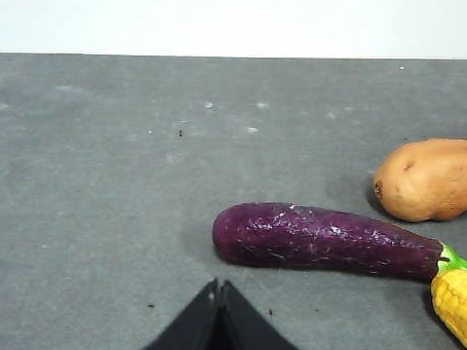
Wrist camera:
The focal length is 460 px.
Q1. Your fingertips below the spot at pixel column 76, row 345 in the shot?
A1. no

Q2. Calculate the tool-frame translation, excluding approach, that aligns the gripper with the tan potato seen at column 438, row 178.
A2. right: 159 millimetres / down: 31 millimetres

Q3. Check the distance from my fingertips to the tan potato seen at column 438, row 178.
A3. roughly 265 millimetres

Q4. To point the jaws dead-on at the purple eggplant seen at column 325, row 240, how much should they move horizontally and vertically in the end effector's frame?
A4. right: 68 millimetres / down: 55 millimetres

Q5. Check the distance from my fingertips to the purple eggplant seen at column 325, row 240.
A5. roughly 176 millimetres

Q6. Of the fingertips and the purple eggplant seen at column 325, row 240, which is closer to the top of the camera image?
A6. the purple eggplant seen at column 325, row 240

